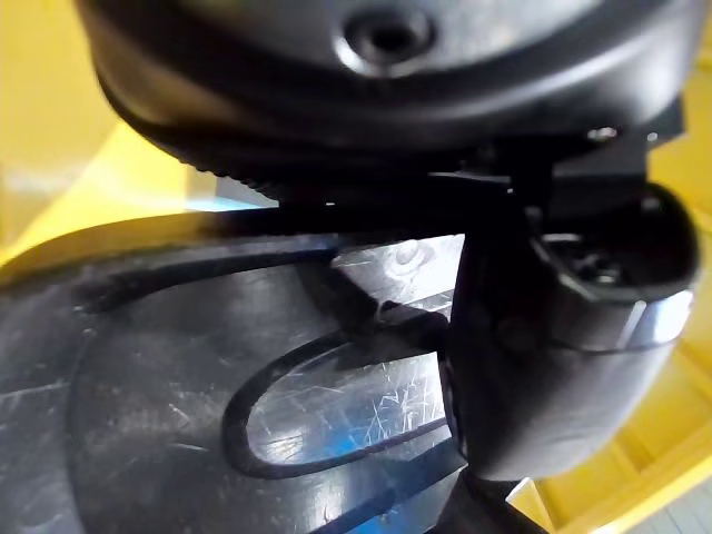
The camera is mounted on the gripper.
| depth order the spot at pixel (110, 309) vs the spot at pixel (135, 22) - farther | the spot at pixel (110, 309) |
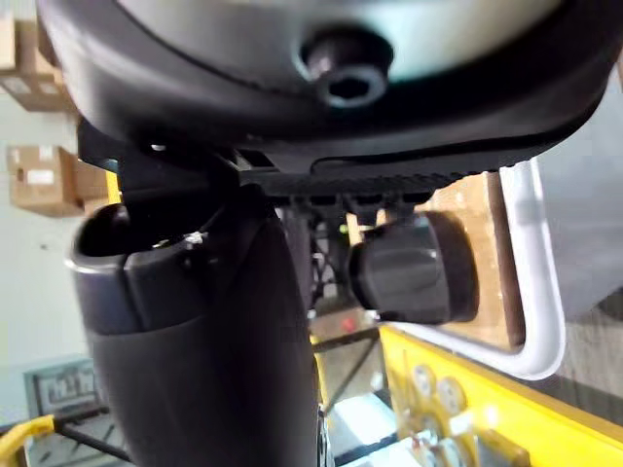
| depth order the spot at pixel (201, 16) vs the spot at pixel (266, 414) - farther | the spot at pixel (266, 414) |
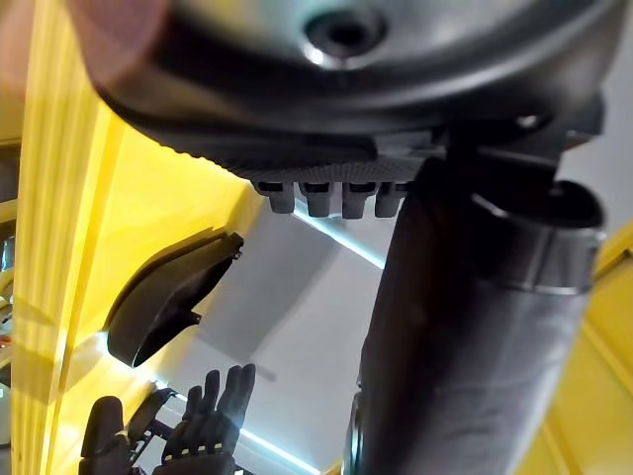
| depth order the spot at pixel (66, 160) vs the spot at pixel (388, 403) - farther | the spot at pixel (66, 160) |
